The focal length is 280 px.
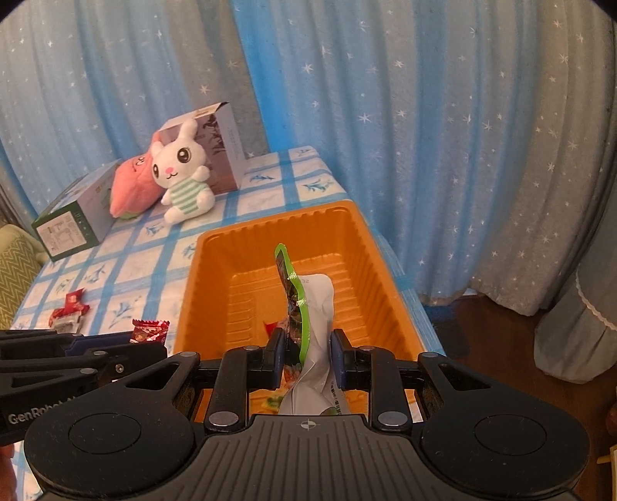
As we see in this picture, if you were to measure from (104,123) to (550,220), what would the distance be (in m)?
1.595

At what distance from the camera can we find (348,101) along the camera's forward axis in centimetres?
64.9

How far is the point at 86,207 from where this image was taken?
1.715ft

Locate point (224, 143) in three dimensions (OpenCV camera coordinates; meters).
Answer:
(-0.170, -0.255, 0.538)

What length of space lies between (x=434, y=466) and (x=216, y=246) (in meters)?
0.377

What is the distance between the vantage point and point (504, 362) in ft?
3.070

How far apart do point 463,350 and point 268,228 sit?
102.0 cm

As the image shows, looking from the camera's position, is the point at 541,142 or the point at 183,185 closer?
the point at 183,185

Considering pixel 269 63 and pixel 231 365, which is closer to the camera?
pixel 231 365

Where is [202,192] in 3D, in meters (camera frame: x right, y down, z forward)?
(-0.198, -0.140, 0.509)

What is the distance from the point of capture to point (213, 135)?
1.706ft

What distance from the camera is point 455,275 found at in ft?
3.464

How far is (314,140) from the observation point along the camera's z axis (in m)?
0.748

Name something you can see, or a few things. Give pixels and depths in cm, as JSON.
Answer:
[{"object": "green-edged pouch", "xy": [299, 308], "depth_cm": 13.7}]

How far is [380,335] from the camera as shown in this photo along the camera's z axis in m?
0.268

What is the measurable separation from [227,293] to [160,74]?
2.417 feet

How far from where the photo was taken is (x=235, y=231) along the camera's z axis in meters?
0.378

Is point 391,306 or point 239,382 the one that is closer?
point 239,382
